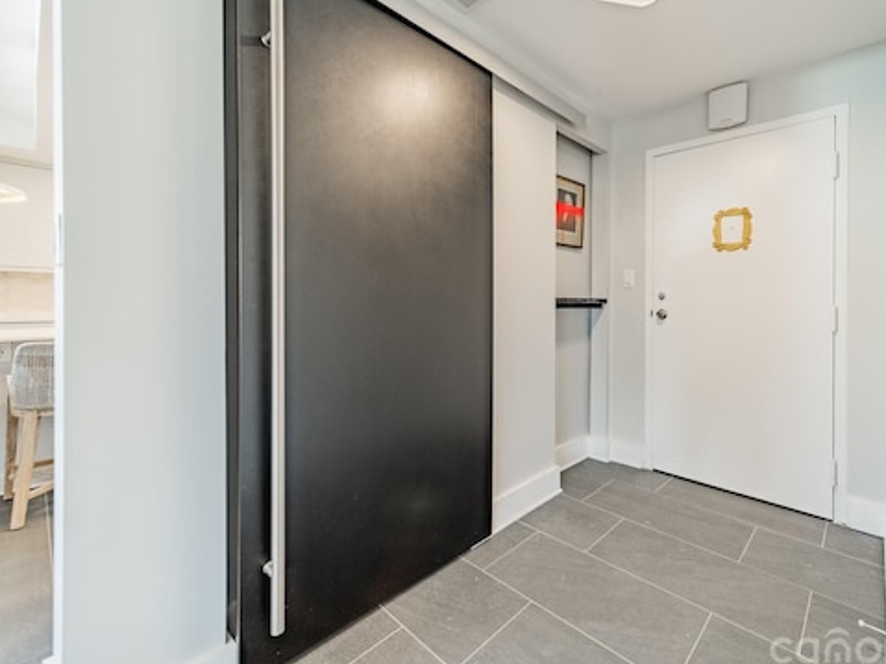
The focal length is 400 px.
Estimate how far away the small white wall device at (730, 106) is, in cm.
231.2
